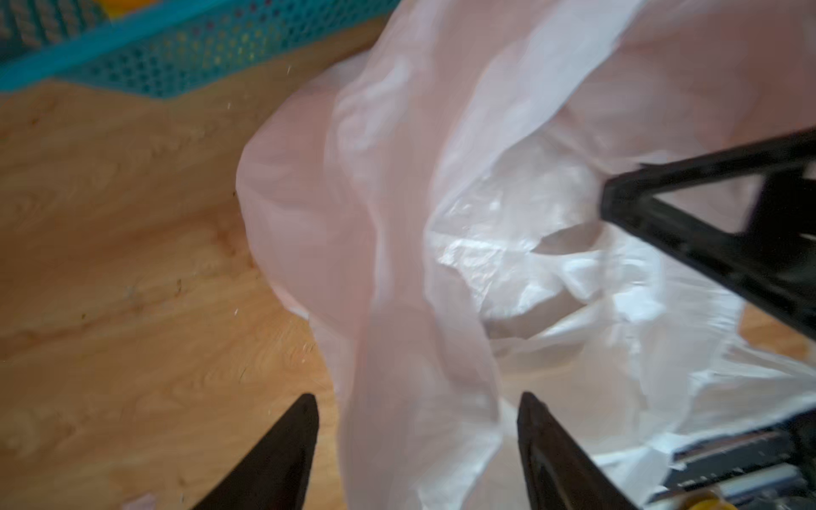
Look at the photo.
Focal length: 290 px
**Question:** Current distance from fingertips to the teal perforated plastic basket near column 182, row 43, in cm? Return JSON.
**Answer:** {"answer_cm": 27.1}

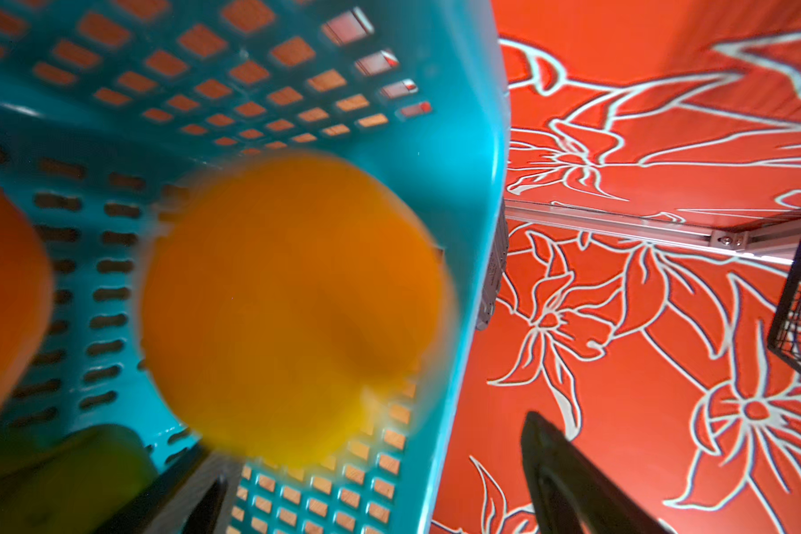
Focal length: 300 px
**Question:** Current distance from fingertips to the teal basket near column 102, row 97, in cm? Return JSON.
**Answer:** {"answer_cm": 12.2}

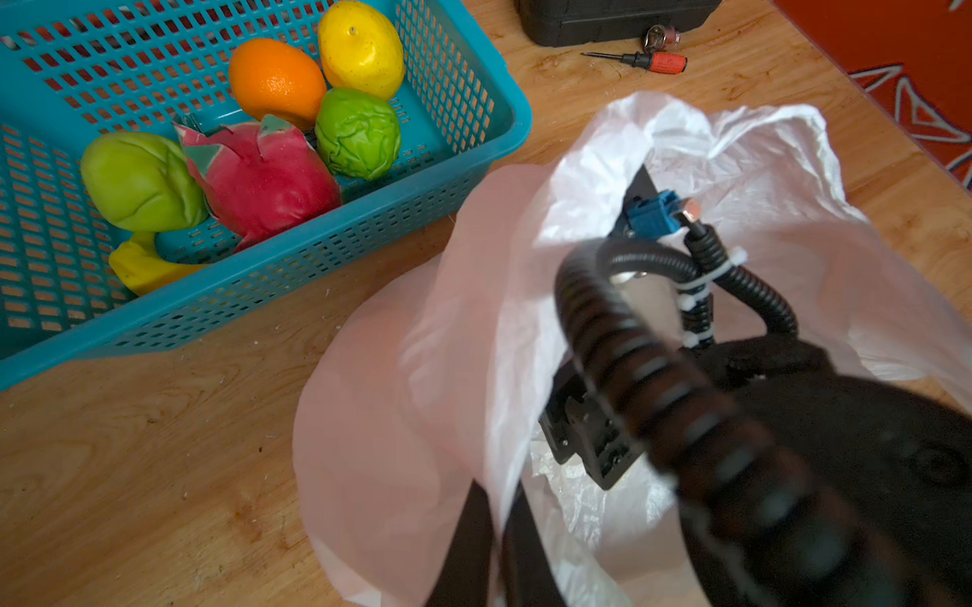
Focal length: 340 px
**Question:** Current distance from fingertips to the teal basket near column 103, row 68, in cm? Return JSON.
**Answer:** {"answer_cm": 43.6}

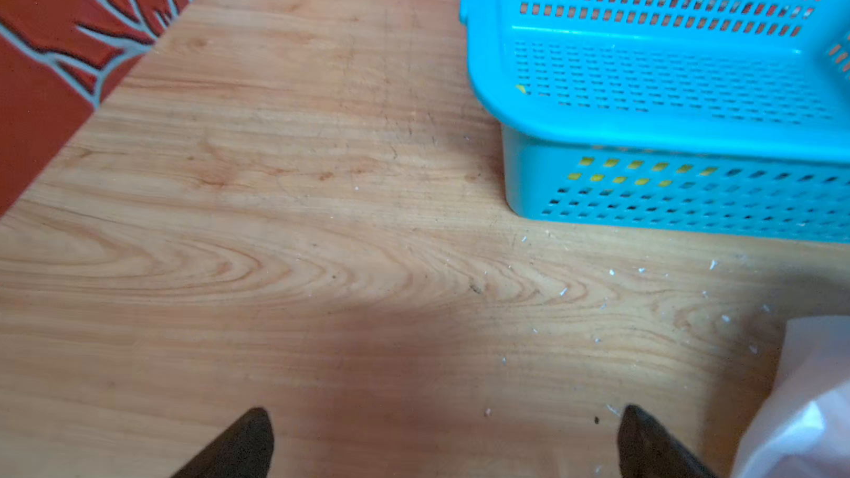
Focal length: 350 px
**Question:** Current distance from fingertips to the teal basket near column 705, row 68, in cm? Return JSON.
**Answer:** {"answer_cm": 35.9}

